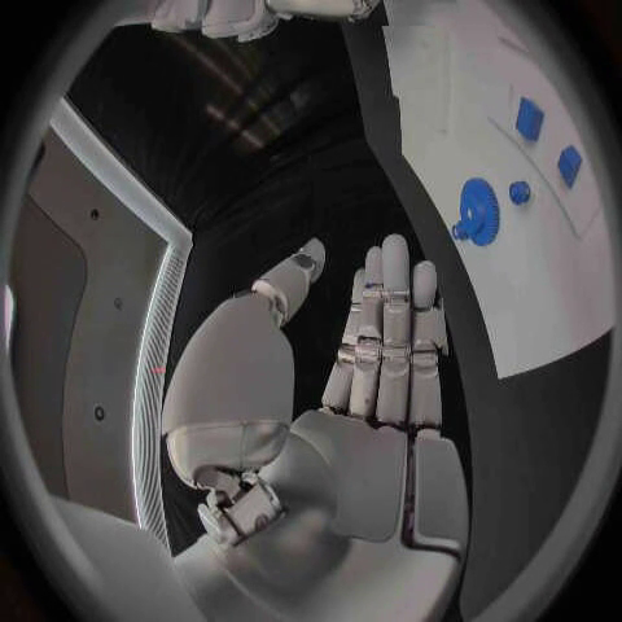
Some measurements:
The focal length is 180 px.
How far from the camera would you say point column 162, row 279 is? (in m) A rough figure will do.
1.19 meters
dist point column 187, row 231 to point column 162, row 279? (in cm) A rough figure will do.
50 centimeters
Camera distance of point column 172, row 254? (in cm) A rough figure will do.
130 centimeters
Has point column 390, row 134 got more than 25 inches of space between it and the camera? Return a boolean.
false
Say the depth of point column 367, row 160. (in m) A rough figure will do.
0.90 meters
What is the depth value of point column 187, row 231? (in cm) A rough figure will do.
146 centimeters
